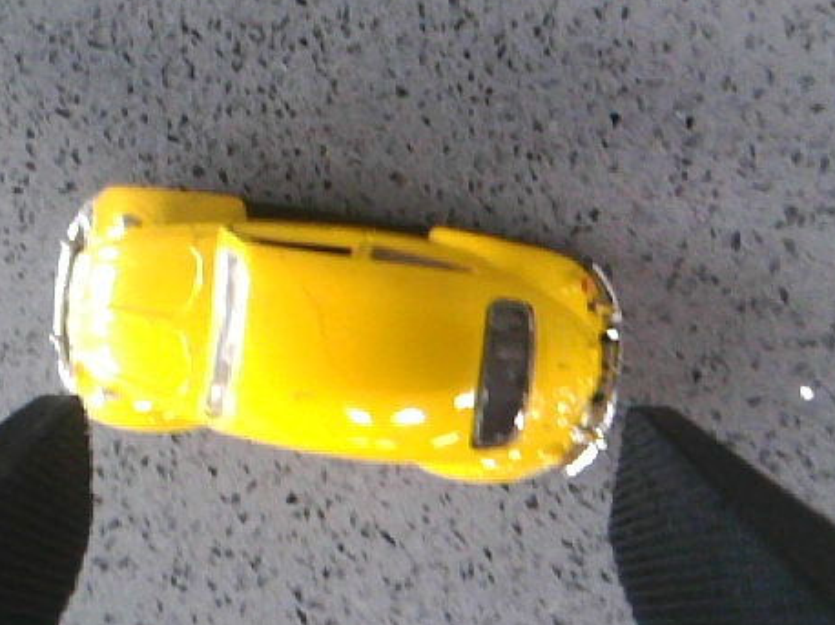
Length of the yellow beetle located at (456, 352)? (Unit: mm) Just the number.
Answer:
112
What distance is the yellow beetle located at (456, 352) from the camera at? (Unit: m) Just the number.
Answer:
0.162
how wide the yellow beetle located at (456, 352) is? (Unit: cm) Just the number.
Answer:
4.3
